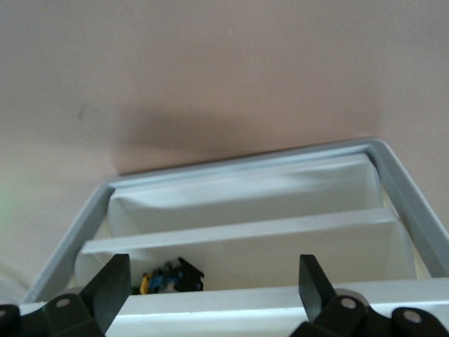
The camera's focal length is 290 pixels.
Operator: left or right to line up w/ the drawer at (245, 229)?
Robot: right
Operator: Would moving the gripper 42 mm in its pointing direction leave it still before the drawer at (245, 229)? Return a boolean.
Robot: True
